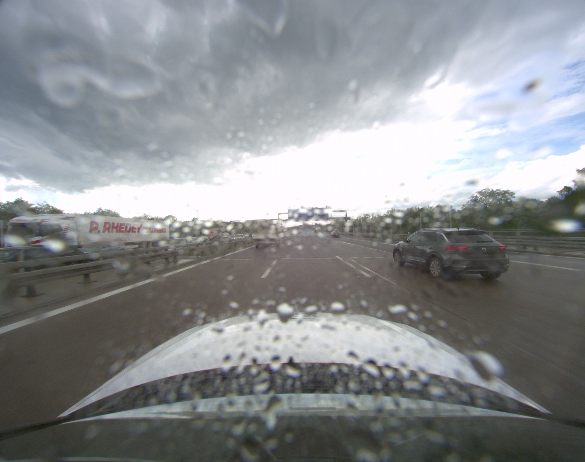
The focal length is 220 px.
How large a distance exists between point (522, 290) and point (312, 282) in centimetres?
484

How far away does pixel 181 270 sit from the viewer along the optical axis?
348 inches

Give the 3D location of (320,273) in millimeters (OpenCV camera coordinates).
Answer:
(821, 1479, 7402)

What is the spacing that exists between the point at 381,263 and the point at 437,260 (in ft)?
10.3

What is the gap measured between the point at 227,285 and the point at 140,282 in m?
2.93

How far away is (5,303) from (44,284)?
181 cm

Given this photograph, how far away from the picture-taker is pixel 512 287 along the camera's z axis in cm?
537

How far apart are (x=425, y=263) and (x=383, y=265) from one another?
2006mm

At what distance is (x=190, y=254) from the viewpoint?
1402 cm

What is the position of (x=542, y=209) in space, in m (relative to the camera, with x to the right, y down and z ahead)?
(83.29, -6.94, 74.12)

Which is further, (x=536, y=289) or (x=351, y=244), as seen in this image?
(x=351, y=244)

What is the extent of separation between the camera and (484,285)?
565 cm

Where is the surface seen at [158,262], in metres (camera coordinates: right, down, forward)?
(-6.55, 1.55, 10.40)

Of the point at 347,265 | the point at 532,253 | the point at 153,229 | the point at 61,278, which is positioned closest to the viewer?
the point at 61,278

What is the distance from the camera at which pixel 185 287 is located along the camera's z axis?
19.7ft

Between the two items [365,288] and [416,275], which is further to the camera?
[416,275]

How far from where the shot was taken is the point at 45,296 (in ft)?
16.4

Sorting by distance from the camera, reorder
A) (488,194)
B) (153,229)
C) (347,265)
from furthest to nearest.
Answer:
1. (488,194)
2. (153,229)
3. (347,265)

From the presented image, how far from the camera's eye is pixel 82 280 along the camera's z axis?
644 cm

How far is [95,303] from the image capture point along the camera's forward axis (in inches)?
190

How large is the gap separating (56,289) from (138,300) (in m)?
2.76

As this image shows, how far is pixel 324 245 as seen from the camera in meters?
22.0
